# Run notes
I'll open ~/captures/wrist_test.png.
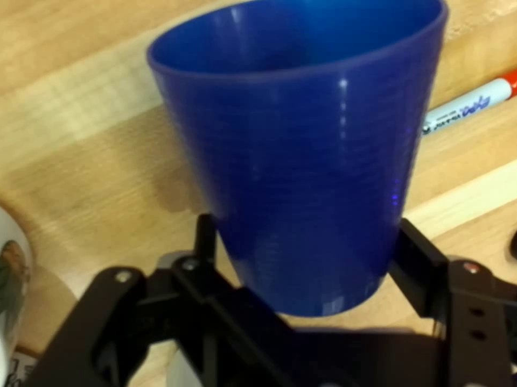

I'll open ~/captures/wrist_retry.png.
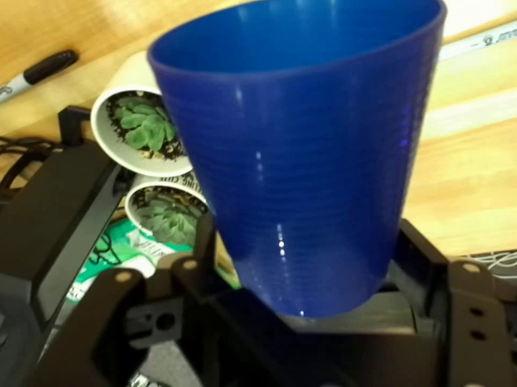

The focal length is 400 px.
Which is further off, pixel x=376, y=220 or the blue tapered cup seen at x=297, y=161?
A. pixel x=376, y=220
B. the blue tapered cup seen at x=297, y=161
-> A
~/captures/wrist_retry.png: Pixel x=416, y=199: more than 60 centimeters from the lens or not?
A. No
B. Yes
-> A
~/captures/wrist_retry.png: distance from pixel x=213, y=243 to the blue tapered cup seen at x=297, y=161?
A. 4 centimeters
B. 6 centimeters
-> B
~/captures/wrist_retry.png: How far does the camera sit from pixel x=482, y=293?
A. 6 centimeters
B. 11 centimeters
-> B
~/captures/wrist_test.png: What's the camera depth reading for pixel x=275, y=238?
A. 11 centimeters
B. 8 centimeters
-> A
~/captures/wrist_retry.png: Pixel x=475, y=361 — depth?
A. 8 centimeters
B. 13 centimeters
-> A
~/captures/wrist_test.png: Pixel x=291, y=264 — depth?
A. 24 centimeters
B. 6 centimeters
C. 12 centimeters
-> C
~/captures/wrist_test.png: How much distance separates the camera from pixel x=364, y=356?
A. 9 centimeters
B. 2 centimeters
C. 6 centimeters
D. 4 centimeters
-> A
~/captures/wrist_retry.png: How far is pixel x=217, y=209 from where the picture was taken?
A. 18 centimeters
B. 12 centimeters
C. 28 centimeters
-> B
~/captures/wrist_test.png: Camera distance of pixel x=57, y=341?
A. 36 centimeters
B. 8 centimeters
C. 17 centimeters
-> B
